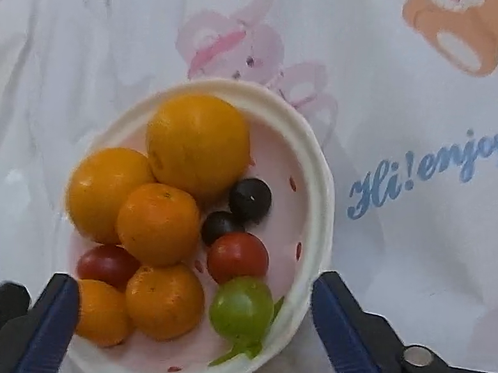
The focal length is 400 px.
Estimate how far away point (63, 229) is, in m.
0.269
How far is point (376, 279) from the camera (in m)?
0.158
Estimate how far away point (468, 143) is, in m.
0.150
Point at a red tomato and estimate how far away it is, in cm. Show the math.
Position in the image: (237, 257)
Opposite edges: (206, 262), (267, 252)
Span in the image = √((267 − 206)² + (262 − 252)²) = 62 px
Real span ≈ 3.1 cm
Depth = focal length × real span / span in the image = 400 × 3.1 / 62 = 20.0 cm
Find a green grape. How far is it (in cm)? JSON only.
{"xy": [243, 307], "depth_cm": 16.6}
